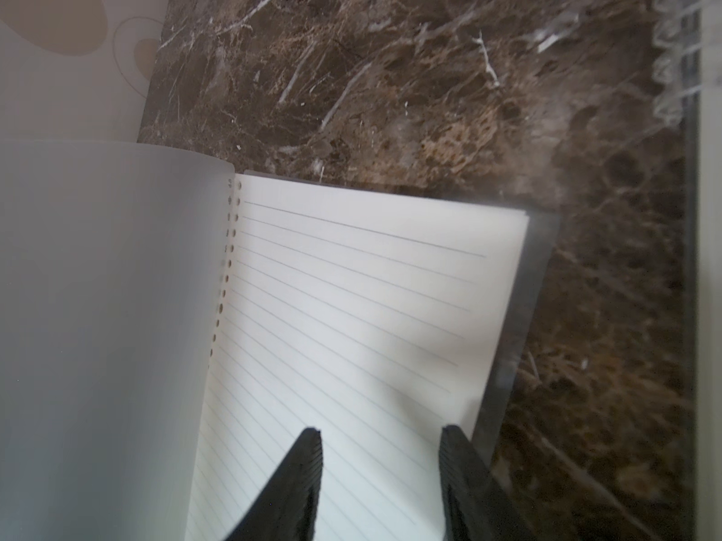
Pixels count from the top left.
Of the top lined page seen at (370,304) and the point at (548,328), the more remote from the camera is the top lined page seen at (370,304).
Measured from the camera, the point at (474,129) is 11 centimeters away.
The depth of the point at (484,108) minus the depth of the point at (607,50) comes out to 2 centimeters.
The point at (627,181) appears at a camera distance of 8 centimeters.
